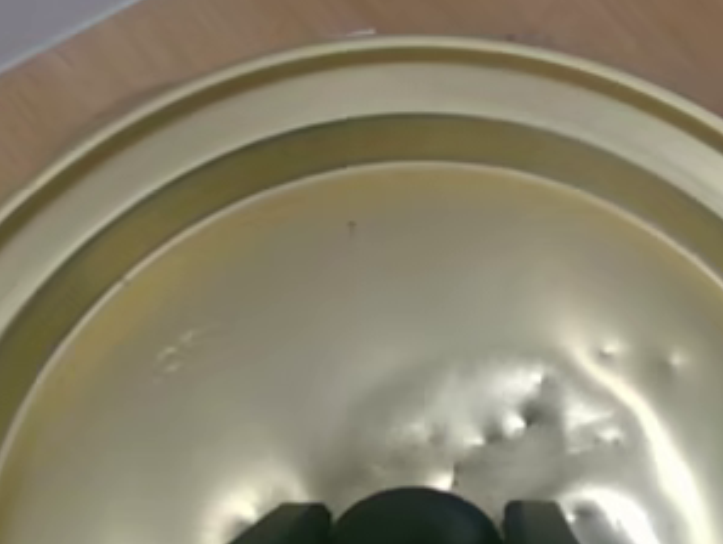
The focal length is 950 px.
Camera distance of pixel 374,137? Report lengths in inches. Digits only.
6.3
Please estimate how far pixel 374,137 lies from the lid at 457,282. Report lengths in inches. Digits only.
1.1
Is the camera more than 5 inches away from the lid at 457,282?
Yep.
